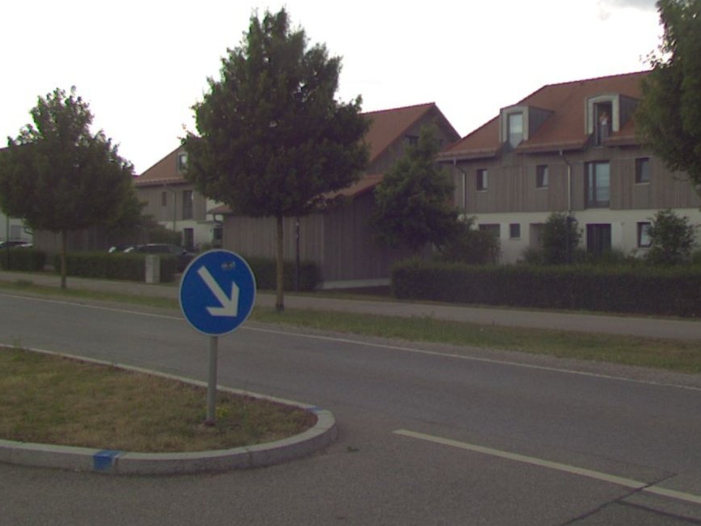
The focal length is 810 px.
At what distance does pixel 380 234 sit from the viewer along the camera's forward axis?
28572 millimetres

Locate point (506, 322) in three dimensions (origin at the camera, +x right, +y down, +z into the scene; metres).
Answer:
(3.64, 1.34, 18.75)

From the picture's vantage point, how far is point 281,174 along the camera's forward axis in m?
18.0

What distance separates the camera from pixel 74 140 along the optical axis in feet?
92.9

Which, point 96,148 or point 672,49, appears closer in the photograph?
point 672,49

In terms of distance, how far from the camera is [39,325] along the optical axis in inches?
552

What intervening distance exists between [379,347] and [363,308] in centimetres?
1126

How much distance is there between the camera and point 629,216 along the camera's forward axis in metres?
36.1

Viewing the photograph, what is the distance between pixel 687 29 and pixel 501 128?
31.7 metres

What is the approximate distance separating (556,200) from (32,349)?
3142 centimetres

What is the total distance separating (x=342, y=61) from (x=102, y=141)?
12.5 metres

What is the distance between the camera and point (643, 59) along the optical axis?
12.2 m

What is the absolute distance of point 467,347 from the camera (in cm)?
1233

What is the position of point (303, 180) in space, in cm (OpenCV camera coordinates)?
(-109, -188, 1900)

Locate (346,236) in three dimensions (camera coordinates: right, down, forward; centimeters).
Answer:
(-13, -93, 2945)

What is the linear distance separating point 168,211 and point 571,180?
36.2 meters

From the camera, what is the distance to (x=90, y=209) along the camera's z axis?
27.8m

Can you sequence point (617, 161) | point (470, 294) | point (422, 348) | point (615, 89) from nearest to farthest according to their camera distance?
1. point (422, 348)
2. point (470, 294)
3. point (617, 161)
4. point (615, 89)

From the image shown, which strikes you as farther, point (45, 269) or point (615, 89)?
point (45, 269)

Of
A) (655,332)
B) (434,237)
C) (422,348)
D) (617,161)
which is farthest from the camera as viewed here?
(617,161)

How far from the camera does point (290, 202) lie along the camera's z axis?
18178 millimetres

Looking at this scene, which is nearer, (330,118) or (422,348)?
(422,348)

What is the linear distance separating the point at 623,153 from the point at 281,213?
22425 mm
